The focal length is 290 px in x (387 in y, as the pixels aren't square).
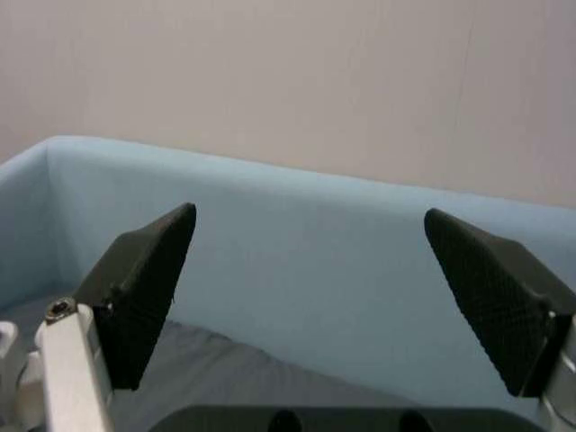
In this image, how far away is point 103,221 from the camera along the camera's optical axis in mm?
908

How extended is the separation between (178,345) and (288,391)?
1.149 feet

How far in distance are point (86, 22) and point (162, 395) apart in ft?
2.698

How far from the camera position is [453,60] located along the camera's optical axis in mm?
631

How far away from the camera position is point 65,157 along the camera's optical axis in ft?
2.871

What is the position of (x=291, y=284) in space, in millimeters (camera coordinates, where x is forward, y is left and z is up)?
(762, -13, -132)

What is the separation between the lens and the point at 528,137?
24.20 inches

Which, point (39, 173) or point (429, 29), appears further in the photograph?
point (39, 173)

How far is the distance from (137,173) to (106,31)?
33.2cm

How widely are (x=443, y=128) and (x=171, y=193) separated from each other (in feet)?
2.284

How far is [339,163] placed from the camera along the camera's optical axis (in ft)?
2.428

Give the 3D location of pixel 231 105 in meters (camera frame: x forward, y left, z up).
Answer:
(0.792, 0.148, 0.228)

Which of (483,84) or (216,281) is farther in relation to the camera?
(216,281)

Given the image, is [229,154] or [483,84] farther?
[229,154]

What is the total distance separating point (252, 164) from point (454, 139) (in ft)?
1.585

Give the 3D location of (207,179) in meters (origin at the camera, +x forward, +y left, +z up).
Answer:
(0.763, 0.207, 0.075)

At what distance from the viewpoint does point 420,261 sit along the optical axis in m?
0.652

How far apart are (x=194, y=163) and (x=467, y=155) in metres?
0.667

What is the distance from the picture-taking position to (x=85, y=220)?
0.925 m

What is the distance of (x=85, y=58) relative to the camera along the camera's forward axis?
2.892 ft

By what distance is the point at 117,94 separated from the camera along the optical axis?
2.895 feet
